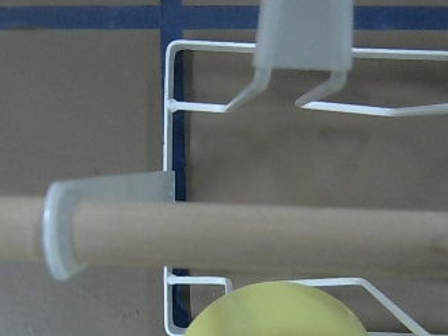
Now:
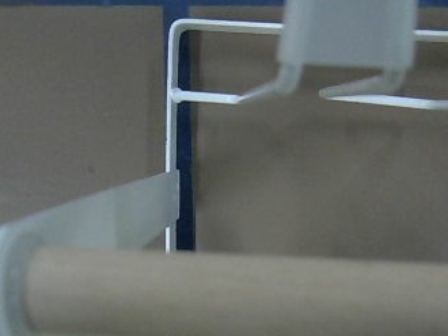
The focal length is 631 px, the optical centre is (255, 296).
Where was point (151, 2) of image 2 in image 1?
[150, 26]
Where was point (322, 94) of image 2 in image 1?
[297, 103]
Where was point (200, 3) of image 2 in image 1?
[192, 27]
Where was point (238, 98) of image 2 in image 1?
[225, 107]
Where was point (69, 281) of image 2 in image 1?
[104, 221]
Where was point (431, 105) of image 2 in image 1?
[391, 112]
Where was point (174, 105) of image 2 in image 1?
[170, 113]
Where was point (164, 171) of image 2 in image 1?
[162, 170]
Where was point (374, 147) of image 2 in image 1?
[344, 150]
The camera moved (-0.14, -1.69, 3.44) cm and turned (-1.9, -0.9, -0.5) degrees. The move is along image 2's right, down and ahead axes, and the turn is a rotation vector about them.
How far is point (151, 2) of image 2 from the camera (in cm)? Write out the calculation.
Same point in image 1: (150, 26)
Lens distortion: small
With the camera's turn undone = (150, 26) rotated by (1.9, 0.9, 0.5) degrees = (161, 1)
Parallax in x = 161 - 151 = 10 px
Pixels from centre = 161 - 255 = -94 px
Depth = (focal length * move right - pixels from centre * move ahead) / parallax = (631 * (-0.14) - (-94) * 3.44) / 10 = (-88.34 - (-323.36)) / 10 = 235.02 / 10 = 23.5 cm
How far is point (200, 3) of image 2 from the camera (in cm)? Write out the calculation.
Same point in image 1: (192, 27)
Lens distortion: small
With the camera's turn undone = (192, 27) rotated by (1.9, 0.9, 0.5) degrees = (204, 2)
Parallax in x = 204 - 200 = 4 px, too small to triangulate
Depth: about 24.2 cm
